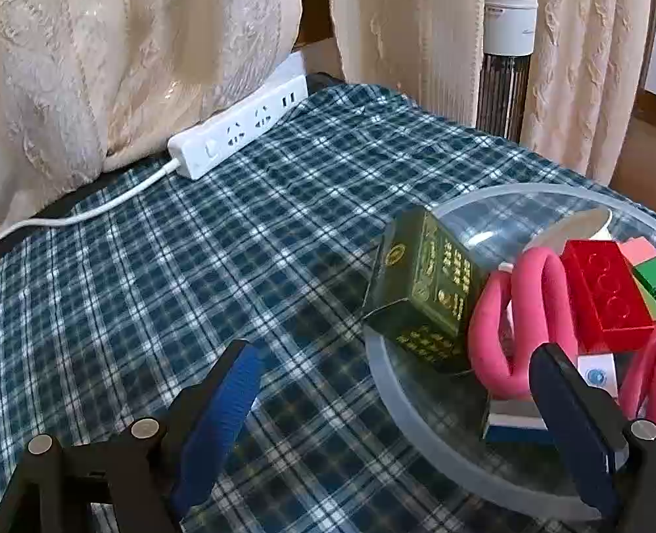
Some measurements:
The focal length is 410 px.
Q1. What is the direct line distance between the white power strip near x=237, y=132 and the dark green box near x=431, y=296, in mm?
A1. 316 mm

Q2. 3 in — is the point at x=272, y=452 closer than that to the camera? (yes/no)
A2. no

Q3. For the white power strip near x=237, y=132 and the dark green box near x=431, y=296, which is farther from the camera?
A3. the white power strip

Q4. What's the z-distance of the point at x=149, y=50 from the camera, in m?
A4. 0.390 m

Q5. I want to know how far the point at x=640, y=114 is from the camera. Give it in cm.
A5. 178.8 cm

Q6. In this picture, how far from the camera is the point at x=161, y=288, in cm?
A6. 29.3 cm

